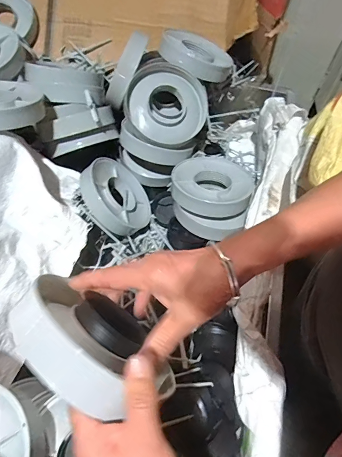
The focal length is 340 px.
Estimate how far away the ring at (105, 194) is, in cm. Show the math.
Endpoints: (88, 166), (139, 230)
True span ≈ 16.0 cm
Apparent span = sqrt((139 - 88)^2 + (230 - 166)^2) = 82 px
Distance = focal length * true span / apparent span = 340 * 16.0 / 82 = 66.3 cm
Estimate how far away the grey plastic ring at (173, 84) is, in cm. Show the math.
Endpoints: (123, 104), (208, 104)
True span ≈ 16.8 cm
Apparent span = 208 - 123 = 85 px
Distance = focal length * true span / apparent span = 340 * 16.8 / 85 = 67.2 cm
